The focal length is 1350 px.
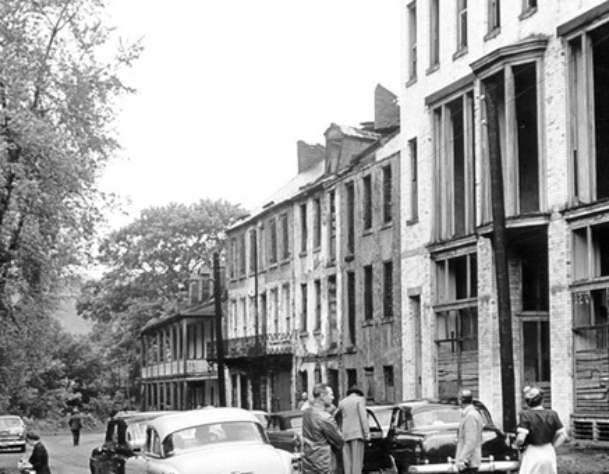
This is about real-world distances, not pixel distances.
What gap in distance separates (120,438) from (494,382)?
48.9ft

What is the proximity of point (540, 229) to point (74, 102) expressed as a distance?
13777 mm

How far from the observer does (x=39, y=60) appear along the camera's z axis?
3823 cm

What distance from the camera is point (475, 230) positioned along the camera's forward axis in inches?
1447

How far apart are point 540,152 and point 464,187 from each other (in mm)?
5168

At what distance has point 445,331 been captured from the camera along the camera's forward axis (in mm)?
39937

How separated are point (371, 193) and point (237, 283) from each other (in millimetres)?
22366

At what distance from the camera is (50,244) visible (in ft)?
131

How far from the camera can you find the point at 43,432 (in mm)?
78340

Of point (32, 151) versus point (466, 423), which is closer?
point (466, 423)

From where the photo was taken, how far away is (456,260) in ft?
129

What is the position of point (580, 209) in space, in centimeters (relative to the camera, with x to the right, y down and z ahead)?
(648, -64, 3172)

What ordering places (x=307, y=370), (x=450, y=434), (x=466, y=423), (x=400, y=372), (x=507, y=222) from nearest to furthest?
(x=466, y=423) → (x=450, y=434) → (x=507, y=222) → (x=400, y=372) → (x=307, y=370)

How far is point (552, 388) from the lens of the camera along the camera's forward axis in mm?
33264

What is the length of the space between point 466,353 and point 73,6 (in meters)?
15.1

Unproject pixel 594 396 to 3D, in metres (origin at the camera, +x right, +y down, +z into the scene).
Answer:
(6.77, 3.73, 31.54)

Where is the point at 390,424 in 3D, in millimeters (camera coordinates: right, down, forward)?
(1579, 3426, 24647)

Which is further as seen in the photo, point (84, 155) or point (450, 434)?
point (84, 155)

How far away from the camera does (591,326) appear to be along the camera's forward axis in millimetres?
31508

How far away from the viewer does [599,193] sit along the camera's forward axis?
31893 millimetres

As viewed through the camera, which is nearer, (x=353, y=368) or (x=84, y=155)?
(x=84, y=155)

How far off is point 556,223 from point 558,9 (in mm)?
5287

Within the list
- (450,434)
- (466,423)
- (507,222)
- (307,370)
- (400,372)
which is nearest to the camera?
(466,423)
